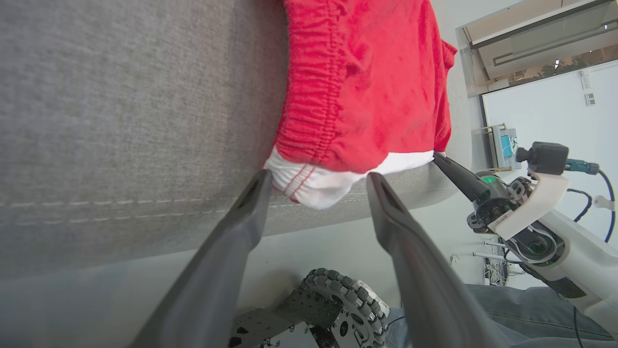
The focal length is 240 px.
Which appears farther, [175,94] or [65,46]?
[175,94]

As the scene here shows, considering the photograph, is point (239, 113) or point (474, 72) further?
point (474, 72)

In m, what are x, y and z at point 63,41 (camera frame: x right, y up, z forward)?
(-0.068, 0.035, 0.060)

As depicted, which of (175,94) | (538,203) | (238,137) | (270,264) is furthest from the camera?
(270,264)

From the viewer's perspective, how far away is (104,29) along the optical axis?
6.6 cm

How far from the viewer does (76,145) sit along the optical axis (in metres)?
0.067

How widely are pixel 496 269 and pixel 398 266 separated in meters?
2.754

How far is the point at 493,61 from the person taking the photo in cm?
324.5

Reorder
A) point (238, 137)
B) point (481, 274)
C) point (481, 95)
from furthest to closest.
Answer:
point (481, 95) > point (481, 274) > point (238, 137)

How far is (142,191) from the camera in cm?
8.4

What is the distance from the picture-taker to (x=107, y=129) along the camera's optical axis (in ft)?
0.236

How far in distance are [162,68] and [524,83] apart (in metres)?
3.827

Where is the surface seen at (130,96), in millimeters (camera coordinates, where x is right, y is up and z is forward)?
(-58, 23, 74)

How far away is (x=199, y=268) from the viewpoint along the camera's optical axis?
0.061 meters

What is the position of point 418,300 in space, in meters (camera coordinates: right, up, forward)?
(0.029, -0.035, 0.061)

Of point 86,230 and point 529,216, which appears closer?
point 86,230

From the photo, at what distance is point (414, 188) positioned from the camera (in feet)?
0.939

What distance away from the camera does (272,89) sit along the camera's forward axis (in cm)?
11.2

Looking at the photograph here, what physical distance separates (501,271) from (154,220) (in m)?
2.908

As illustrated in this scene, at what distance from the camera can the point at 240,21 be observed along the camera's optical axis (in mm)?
97

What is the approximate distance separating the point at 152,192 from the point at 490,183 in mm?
330

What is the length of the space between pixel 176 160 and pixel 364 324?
0.439 metres

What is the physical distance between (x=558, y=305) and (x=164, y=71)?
0.870 meters
